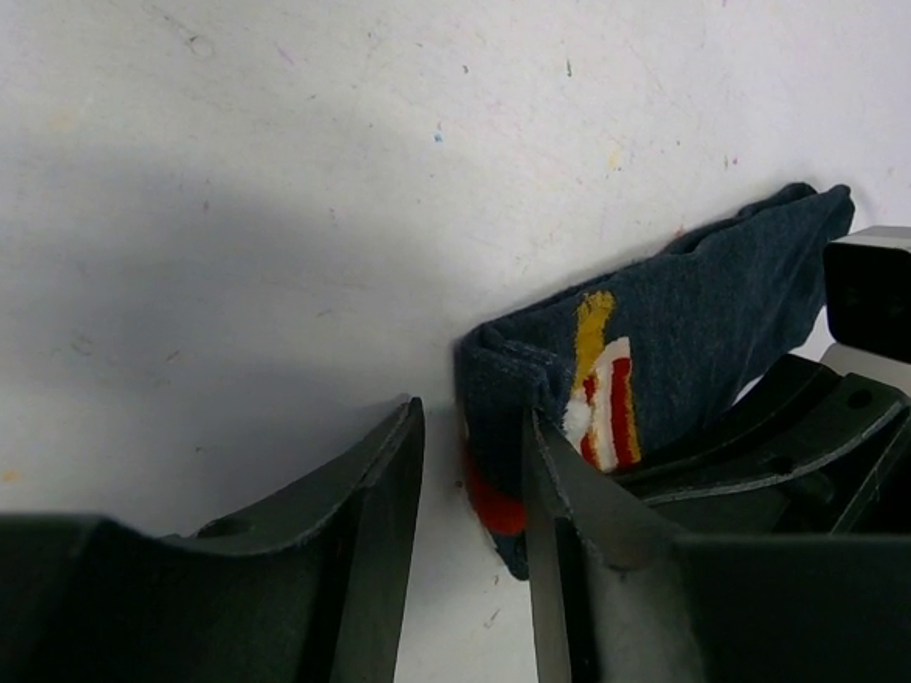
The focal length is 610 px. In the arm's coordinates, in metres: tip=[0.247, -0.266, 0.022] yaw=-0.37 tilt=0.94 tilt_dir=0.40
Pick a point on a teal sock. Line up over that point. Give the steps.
Teal sock: pixel (699, 334)
Spot straight below the gripper: (437, 403)
Gap right in the picture ≈ 0.105 m
Gap up in the picture ≈ 0.003 m
Picture right, in the arm's axes = (cos(yaw), sin(yaw)) = (cos(-0.37), sin(-0.37)) = (0.932, -0.362)
Picture up, in the arm's axes = (-sin(yaw), cos(yaw)) = (0.362, 0.932)
Move = gap right × picture right + gap up × picture up = 0.105 × (0.932, -0.362) + 0.003 × (0.362, 0.932) = (0.099, -0.035) m
New position = tip + move = (0.247, -0.266) + (0.099, -0.035) = (0.346, -0.301) m
Distance to move = √(0.099² + (-0.035)²) = 0.105 m
Lined up to begin with (within 0.02 m)? 0.105 ≥ 0.02, so no
